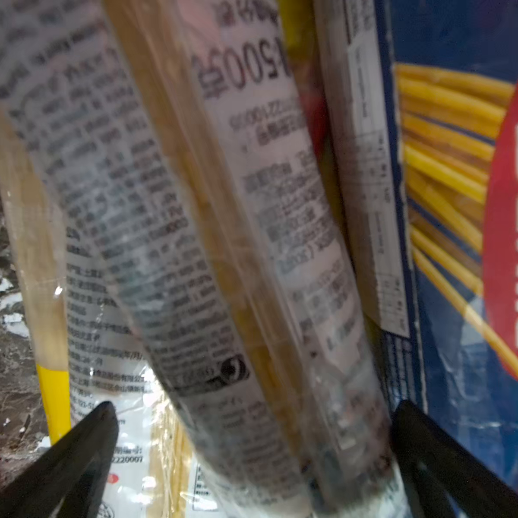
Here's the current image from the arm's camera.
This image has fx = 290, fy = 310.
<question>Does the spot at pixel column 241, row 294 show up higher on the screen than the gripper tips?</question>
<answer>Yes.</answer>
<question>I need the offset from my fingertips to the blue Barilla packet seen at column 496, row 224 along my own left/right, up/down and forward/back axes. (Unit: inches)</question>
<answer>Head 2.5 inches to the right, 2.3 inches up and 0.3 inches forward.</answer>
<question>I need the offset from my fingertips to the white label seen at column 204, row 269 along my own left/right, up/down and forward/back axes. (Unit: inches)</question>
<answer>Head 0.4 inches to the left, 2.2 inches up and 0.3 inches back.</answer>
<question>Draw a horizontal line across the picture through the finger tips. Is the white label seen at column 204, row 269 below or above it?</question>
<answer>The white label seen at column 204, row 269 appears above the finger tips in the picture.</answer>
